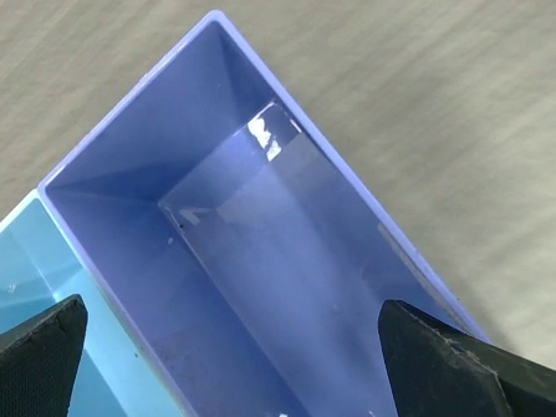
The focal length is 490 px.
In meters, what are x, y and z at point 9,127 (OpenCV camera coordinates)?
(-0.133, -0.040, 0.237)

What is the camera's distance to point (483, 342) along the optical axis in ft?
0.349

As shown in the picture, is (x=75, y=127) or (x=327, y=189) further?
(x=75, y=127)

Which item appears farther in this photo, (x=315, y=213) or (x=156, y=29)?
(x=156, y=29)

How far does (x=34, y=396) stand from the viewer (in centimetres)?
10.5

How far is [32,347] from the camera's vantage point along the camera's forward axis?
0.346ft

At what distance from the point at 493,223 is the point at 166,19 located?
0.156m

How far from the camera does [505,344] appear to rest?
173 millimetres

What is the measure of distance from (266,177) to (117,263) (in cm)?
6.9

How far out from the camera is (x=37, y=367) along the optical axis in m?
0.107

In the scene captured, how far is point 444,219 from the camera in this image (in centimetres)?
18.0

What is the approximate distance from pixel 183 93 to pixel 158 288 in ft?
0.215

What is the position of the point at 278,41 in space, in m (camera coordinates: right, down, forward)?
(0.000, -0.066, 0.199)

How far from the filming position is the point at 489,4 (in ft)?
0.584

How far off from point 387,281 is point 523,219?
50 mm

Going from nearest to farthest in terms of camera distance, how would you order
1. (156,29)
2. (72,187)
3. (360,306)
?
1. (72,187)
2. (360,306)
3. (156,29)

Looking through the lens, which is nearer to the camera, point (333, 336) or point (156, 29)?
point (333, 336)

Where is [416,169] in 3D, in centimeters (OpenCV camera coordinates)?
(5.0, -1.4, 18.3)

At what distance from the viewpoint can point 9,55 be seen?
23.8 cm

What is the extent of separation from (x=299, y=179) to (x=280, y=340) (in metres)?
0.064

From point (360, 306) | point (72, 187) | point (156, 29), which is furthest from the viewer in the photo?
point (156, 29)

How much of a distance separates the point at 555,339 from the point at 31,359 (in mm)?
163

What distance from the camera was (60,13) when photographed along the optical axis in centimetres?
22.9
